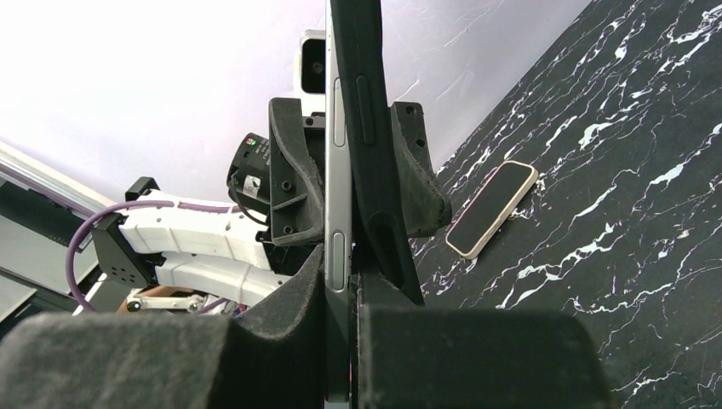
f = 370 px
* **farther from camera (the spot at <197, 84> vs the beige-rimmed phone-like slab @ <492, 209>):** spot at <197, 84>
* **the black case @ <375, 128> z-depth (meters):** 0.098
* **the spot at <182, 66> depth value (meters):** 0.638
